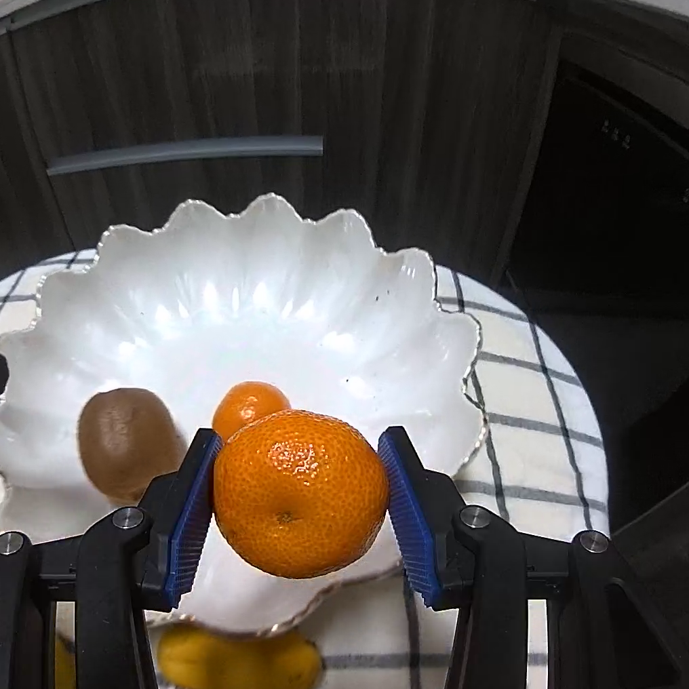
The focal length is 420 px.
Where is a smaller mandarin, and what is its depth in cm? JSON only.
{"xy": [249, 407], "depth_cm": 20.8}
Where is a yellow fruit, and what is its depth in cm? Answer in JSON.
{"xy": [239, 664], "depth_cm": 13.5}
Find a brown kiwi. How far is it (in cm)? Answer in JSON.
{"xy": [120, 440], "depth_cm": 19.2}
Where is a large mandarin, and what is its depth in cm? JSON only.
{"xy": [302, 495], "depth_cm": 9.1}
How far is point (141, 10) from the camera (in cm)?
51.3
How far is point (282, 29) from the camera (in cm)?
55.0
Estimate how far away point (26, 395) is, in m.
0.219
